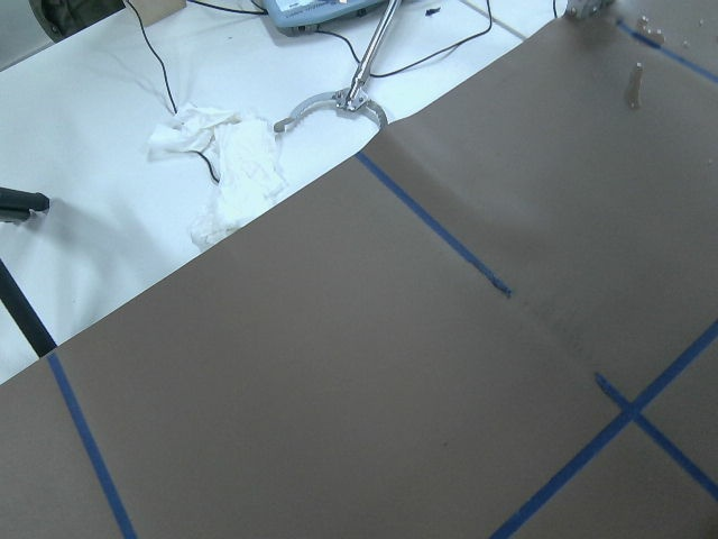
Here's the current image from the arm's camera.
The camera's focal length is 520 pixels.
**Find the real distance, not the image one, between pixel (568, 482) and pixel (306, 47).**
76.9 centimetres.

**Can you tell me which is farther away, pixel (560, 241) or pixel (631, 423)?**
Pixel (560, 241).

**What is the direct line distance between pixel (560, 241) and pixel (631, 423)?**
19.0 centimetres.

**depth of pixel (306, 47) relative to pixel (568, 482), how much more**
46.0 centimetres.

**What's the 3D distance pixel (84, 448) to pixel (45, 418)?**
5.7 centimetres.

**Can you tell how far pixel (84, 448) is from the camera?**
48.8 centimetres.

